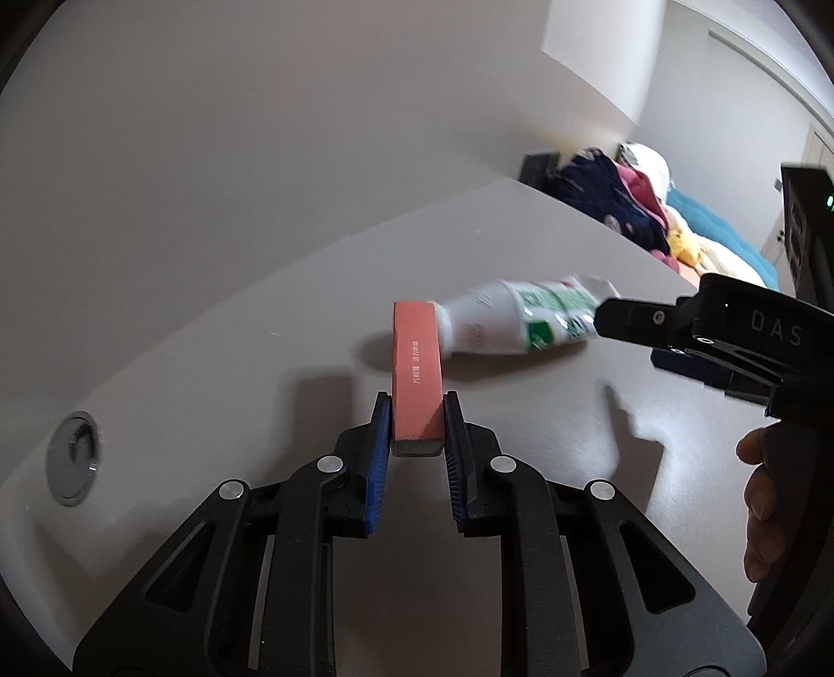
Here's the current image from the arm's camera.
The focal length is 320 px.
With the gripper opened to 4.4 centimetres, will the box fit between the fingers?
yes
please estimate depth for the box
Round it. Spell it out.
thirteen centimetres
